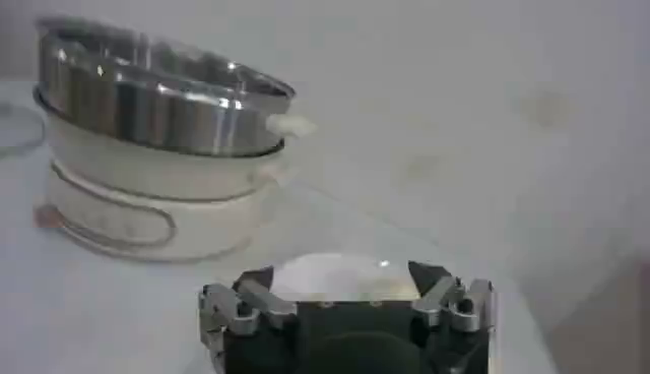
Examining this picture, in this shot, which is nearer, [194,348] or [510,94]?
[194,348]

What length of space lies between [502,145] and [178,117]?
55.5 cm

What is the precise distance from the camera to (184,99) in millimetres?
324

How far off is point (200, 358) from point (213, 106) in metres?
0.250

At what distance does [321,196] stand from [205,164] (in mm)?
396

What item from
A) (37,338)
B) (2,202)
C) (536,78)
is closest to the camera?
(37,338)

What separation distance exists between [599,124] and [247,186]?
0.601 meters

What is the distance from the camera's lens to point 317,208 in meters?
0.719

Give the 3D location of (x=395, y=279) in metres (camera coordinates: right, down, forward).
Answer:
(0.107, 0.137, 0.517)

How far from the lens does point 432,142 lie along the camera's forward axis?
64.8cm

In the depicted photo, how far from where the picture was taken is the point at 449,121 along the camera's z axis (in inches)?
24.75

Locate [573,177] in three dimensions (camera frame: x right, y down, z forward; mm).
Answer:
(450, -27, 599)

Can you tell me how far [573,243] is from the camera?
2.061 feet

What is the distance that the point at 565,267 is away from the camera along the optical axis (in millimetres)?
642

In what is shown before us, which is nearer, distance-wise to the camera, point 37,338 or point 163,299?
point 37,338

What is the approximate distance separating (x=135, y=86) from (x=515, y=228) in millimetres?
669

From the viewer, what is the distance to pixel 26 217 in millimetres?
412

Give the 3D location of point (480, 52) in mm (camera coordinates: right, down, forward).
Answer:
(273, -247, 583)

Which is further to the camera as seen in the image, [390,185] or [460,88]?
[390,185]

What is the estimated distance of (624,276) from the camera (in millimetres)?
603

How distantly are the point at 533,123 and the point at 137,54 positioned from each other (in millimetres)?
672

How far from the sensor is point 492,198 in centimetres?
64.5

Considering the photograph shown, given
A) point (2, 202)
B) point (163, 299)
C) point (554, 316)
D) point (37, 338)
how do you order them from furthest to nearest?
point (554, 316), point (2, 202), point (163, 299), point (37, 338)
